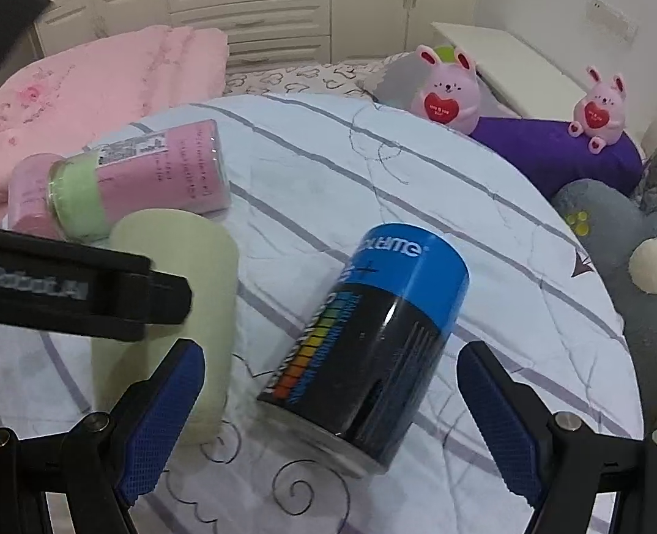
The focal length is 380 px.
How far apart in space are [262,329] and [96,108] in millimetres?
856

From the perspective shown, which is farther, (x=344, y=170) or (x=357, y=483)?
(x=344, y=170)

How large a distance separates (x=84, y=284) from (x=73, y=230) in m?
0.19

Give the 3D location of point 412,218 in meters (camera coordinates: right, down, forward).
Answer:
(0.060, -0.035, 0.267)

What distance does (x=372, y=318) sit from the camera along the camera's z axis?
0.15m

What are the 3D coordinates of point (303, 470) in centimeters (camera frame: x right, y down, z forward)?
(-1.2, 9.9, 16.6)

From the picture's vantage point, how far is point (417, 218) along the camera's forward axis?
267 millimetres

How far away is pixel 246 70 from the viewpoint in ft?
5.46

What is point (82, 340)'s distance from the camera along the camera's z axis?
0.672 feet

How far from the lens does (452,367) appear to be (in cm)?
19.8

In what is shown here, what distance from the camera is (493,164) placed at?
30.7cm

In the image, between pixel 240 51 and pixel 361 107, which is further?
pixel 240 51

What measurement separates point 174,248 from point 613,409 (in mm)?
265

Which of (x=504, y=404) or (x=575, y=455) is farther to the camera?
(x=504, y=404)

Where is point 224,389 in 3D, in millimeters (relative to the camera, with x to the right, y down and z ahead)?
(-47, 57, 163)

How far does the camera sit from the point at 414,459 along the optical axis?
167mm

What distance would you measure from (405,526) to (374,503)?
0.02 meters

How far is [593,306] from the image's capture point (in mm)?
217

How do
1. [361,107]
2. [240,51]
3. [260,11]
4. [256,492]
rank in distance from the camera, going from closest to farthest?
1. [256,492]
2. [361,107]
3. [260,11]
4. [240,51]

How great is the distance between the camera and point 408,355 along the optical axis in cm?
14.7

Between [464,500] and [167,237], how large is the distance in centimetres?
19.2

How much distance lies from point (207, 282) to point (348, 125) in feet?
0.78

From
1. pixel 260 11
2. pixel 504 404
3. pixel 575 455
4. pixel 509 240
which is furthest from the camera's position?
pixel 260 11
